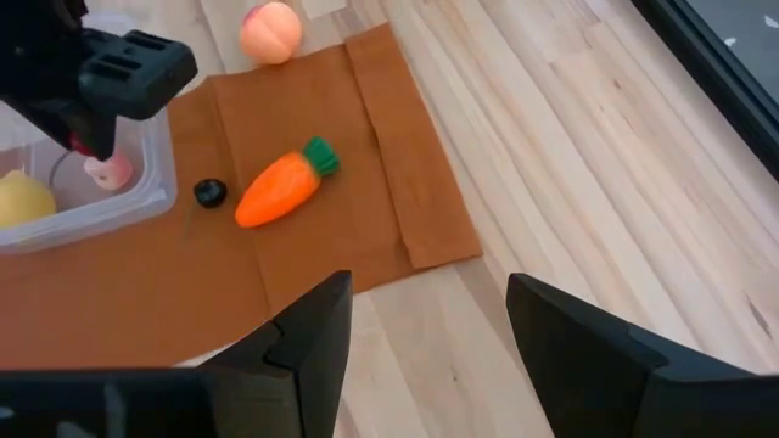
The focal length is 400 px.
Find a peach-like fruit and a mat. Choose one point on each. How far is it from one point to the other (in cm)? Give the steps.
Peach-like fruit: at (270, 29), depth ≈ 33.5 cm
Mat: at (330, 145), depth ≈ 34.3 cm
Offset across the image ≈ 11.0 cm
Depth offset = 34.3 − 33.5 = 0.8 cm
Total distance = √(offset across the image² + depth offset²) = √(11.0² + 0.8²) = 11.0 cm
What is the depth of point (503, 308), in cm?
30.0
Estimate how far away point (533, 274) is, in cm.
30.6
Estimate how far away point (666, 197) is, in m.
0.321
